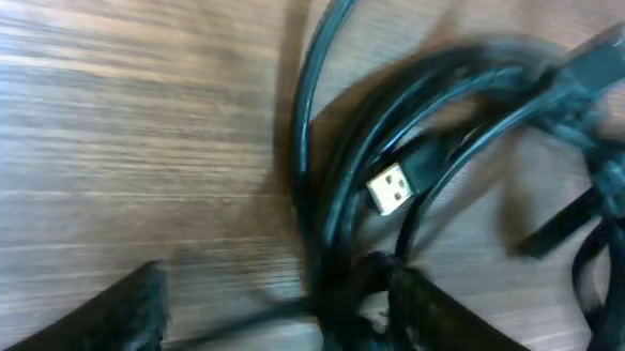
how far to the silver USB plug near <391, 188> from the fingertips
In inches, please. 1.8 inches.
